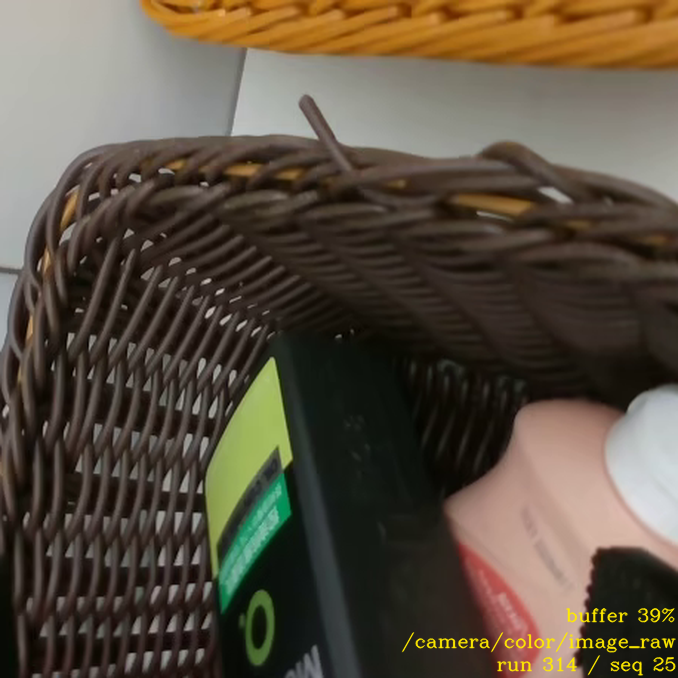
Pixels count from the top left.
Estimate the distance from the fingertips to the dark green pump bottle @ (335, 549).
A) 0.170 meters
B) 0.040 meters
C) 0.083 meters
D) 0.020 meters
B
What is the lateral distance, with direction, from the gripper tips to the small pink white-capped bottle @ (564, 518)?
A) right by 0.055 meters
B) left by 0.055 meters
A
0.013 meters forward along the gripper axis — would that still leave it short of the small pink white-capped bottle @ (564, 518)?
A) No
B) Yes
B
